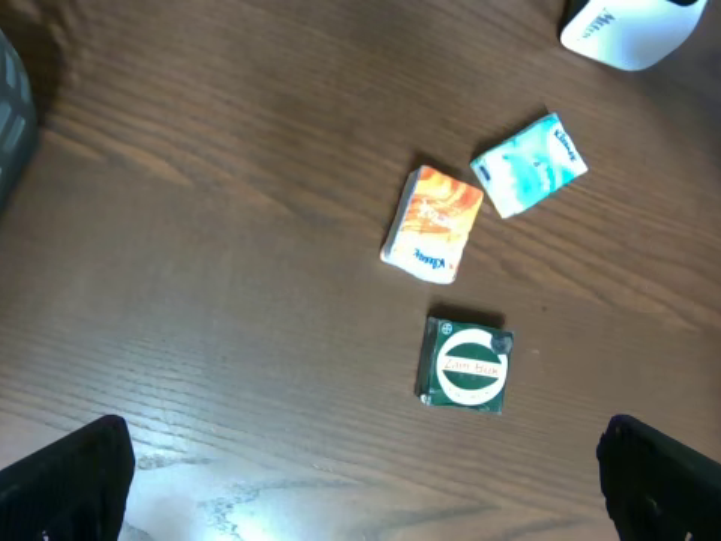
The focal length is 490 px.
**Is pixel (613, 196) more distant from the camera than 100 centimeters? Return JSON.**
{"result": false}

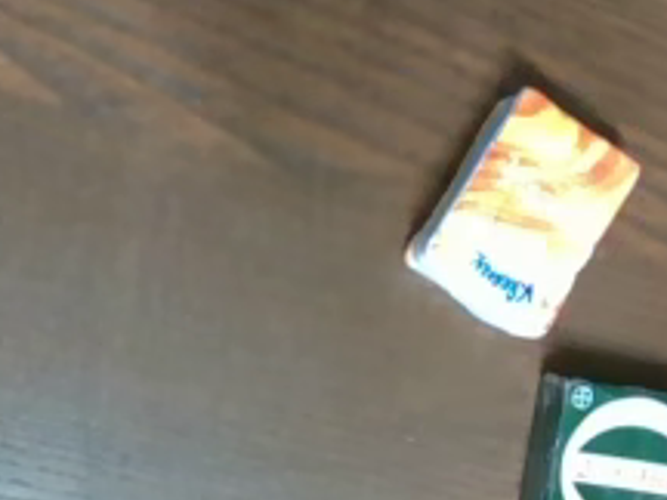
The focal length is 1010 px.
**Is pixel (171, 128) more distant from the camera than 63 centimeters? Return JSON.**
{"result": false}

